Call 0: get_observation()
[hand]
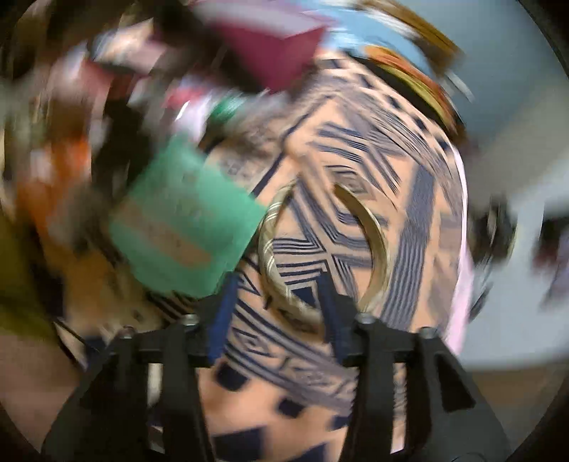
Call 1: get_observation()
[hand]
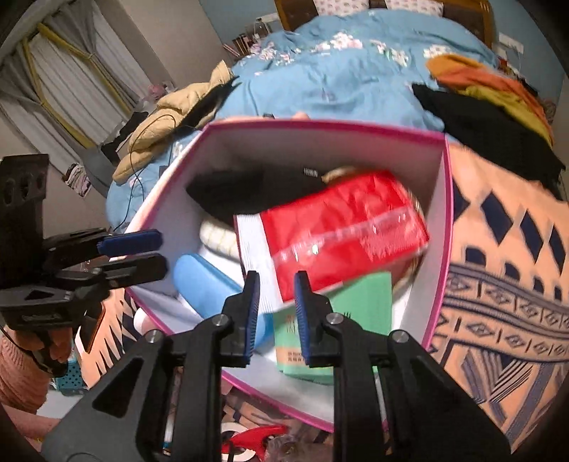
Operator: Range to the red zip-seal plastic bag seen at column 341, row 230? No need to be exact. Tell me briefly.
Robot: 0.18 meters or so.
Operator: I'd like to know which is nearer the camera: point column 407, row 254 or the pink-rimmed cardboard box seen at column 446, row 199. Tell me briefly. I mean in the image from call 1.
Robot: the pink-rimmed cardboard box seen at column 446, row 199
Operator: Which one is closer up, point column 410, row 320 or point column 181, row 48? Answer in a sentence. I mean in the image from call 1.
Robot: I'd say point column 410, row 320.
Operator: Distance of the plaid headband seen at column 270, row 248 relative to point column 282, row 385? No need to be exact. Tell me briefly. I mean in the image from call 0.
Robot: Somewhere around 0.13 meters.
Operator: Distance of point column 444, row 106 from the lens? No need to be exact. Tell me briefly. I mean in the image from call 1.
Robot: Close to 0.38 meters.
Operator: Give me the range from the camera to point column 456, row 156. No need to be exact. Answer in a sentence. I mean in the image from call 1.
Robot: It's roughly 0.24 meters from the lens.
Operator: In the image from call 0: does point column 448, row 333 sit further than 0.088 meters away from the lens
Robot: Yes.
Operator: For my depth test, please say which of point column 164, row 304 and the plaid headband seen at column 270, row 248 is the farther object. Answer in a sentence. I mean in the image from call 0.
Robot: That would be the plaid headband seen at column 270, row 248.
